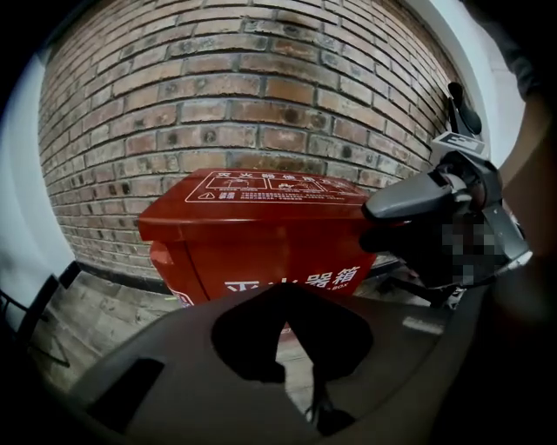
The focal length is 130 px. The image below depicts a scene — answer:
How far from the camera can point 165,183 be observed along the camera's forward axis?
27.1cm

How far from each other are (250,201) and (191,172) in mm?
250

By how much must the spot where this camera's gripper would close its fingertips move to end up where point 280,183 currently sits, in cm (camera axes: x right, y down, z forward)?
(-0.8, -10.5, 7.2)

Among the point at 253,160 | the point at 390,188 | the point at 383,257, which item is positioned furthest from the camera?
the point at 383,257

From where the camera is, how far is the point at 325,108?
0.824 feet

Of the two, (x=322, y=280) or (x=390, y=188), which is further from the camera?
(x=322, y=280)

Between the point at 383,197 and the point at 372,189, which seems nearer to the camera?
the point at 383,197

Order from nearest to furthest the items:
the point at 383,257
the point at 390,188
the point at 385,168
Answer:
the point at 390,188
the point at 385,168
the point at 383,257

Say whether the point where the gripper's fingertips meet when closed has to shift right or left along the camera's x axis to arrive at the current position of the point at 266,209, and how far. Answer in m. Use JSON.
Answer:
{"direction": "left", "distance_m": 0.022}

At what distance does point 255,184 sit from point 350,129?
0.317 meters

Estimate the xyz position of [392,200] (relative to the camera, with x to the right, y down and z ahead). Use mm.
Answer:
(93, -17, 88)

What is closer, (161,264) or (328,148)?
(161,264)

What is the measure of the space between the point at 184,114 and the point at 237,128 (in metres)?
0.131

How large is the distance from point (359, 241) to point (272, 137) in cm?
27.7

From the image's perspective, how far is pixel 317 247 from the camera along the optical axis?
0.148 m

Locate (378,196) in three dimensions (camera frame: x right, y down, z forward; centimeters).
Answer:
(8.5, -2.1, 9.8)

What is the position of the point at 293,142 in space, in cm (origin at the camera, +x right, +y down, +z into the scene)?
(3.2, -18.8, 28.5)

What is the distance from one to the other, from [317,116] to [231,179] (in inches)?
10.34

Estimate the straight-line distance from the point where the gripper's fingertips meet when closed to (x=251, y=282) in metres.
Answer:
0.075

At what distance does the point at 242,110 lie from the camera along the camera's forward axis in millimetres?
231

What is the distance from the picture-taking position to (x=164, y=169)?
0.832 feet

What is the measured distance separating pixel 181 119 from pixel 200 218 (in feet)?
0.928

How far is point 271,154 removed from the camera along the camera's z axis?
292 millimetres

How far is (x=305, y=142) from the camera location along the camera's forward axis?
29.0cm

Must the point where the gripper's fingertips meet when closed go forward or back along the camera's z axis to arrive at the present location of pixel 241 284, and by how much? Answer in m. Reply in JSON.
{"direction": "forward", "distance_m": 0.052}

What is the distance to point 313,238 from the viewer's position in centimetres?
14.0

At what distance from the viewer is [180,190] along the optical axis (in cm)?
14.6
